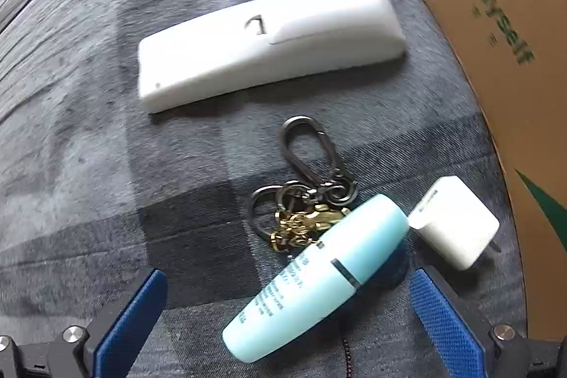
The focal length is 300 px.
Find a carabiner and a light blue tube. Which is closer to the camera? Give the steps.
Carabiner: pixel (338, 178), depth ≈ 13.0 cm
Light blue tube: pixel (316, 281), depth ≈ 10.4 cm
Compare the depths: 10.4 < 13.0
Answer: light blue tube
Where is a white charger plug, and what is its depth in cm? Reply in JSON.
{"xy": [455, 222], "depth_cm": 10.3}
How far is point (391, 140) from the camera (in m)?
0.128
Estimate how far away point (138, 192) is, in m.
0.140
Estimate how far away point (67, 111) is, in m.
0.150
